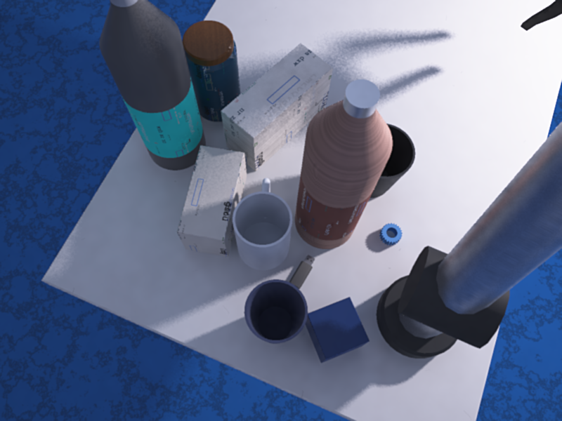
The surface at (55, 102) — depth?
It's roughly 172.8 centimetres from the lens.
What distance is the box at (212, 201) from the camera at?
The depth is 64.1 centimetres.
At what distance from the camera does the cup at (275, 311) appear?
Around 65.9 centimetres.
